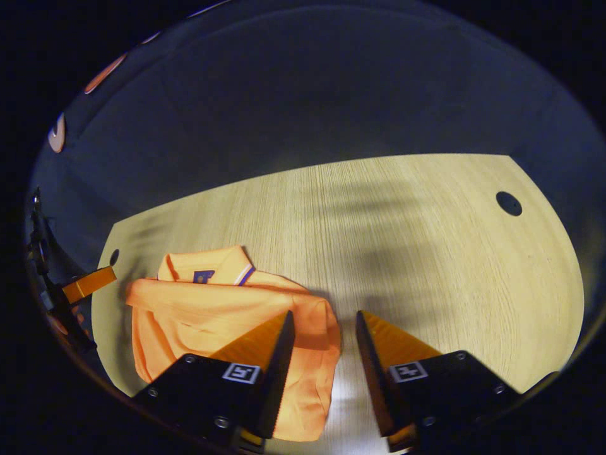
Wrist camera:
sensor-to-point (362, 306) distance: 17.3 centimetres.
point (258, 379) depth value: 6.2 centimetres.
point (401, 143) distance from lens: 26.1 centimetres.
point (195, 320) z distance from camera: 19.1 centimetres.
point (295, 282) distance from viewpoint: 20.7 centimetres.
point (223, 323) z distance from camera: 18.5 centimetres.
point (247, 151) depth estimate: 28.1 centimetres.
